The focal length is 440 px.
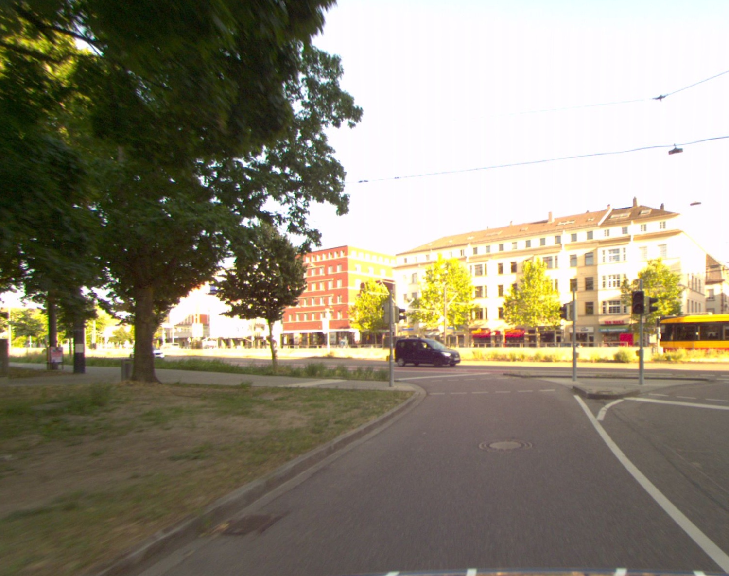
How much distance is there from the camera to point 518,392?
1321 centimetres

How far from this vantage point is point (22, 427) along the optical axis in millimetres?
9107

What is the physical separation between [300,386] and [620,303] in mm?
49610

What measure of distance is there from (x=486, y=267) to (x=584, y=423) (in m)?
62.2

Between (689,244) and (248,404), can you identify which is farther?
(689,244)

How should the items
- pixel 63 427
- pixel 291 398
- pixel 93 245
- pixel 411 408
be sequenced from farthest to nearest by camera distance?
1. pixel 291 398
2. pixel 411 408
3. pixel 63 427
4. pixel 93 245

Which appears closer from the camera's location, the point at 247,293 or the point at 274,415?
the point at 274,415

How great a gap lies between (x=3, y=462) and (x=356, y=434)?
458 centimetres

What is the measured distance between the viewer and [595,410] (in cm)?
893

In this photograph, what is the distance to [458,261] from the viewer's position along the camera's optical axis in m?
64.0

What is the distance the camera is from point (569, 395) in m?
11.6

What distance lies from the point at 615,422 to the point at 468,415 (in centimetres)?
320

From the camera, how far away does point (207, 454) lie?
693 cm

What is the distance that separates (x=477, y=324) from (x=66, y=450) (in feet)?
210

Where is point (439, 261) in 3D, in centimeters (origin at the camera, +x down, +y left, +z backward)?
(-383, -1127, -6419)

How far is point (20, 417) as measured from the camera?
9.67 meters

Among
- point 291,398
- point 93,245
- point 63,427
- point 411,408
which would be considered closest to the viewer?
point 93,245

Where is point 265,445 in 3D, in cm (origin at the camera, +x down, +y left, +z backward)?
(249, 147, -730)

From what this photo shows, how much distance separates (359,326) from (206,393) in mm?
59866

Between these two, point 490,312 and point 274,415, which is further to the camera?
point 490,312

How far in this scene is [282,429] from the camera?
8.62 metres

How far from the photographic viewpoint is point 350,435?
763cm

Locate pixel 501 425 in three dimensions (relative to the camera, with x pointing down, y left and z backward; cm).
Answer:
(268, -272, -816)
